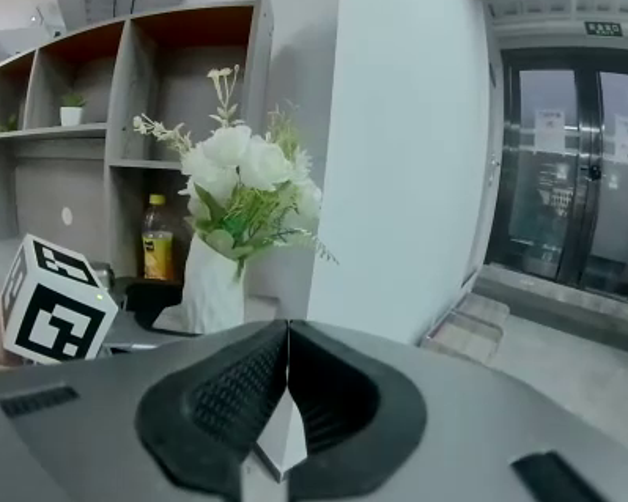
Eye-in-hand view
(1) Roughly how much farther back than point [336, 279] is point [507, 238] (mm)?
Solution: 1640 millimetres
(2) Between point [447, 51] and point [444, 247], which is further from where the shot was taken?
Solution: point [444, 247]
(3) What's the z-distance of point [444, 156] from the camera (mm)?
Solution: 739 millimetres
(4) Report the depth difference of point [387, 323] with respect to point [195, 99]. (Unit: mm)
Solution: 364 millimetres
(5) Estimate how far point [444, 247] lies from point [336, 279] in the physical scene. (Unit: mm)
Solution: 702 millimetres
